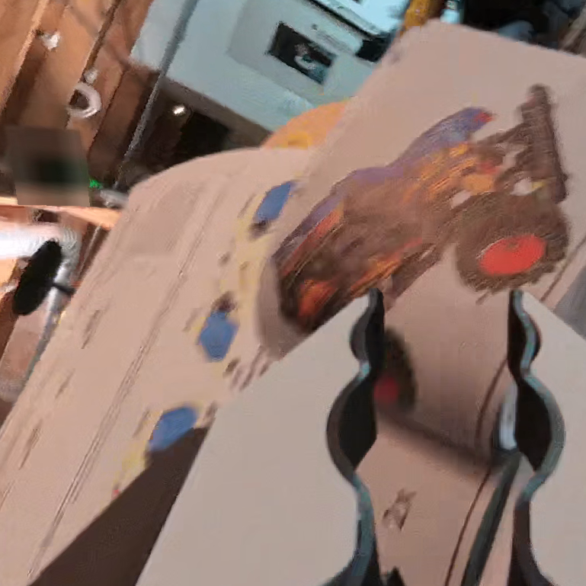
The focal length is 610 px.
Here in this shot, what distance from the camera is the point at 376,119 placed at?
27.7cm

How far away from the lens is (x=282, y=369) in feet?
0.360

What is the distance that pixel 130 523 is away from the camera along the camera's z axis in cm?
8.2

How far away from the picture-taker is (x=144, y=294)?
41.0 cm

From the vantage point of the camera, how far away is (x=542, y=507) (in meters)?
0.071
